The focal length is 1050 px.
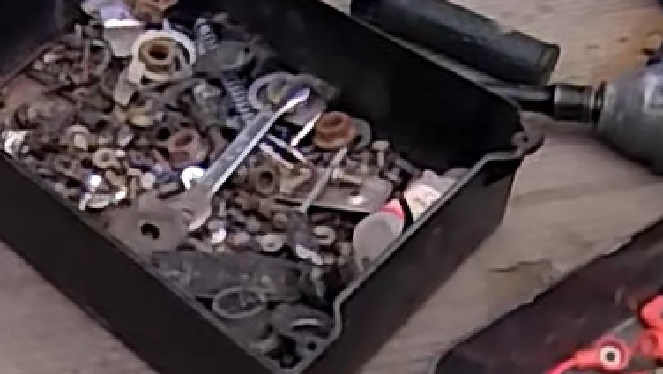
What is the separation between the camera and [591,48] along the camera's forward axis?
0.729m

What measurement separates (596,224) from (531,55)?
0.118 m

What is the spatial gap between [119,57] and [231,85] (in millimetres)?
79

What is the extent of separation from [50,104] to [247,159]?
0.136m

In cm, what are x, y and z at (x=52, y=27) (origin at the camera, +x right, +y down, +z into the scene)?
(-18.1, -10.3, 66.7)

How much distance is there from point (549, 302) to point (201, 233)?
187mm

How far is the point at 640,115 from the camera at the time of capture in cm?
62.1

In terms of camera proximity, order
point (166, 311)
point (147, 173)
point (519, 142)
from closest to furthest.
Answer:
point (166, 311) → point (519, 142) → point (147, 173)

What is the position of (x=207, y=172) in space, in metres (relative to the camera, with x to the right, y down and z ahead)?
(-0.071, -0.009, 0.597)

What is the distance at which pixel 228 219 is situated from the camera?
0.594 meters

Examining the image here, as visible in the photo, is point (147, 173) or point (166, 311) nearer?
point (166, 311)

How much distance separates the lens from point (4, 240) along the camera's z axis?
22.88 inches

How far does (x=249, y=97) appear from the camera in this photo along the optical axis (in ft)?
2.114

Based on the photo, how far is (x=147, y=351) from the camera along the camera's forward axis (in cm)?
54.0

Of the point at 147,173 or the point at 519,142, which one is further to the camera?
the point at 147,173

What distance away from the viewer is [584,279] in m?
0.528

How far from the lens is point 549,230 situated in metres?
0.619

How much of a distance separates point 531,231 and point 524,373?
10.1 centimetres

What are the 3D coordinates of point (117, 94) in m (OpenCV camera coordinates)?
(-0.130, -0.056, 0.631)

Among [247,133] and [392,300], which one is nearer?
[392,300]

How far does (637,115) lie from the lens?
62.1cm

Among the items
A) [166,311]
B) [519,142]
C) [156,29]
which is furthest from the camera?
[156,29]

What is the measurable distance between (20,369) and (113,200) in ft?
0.340
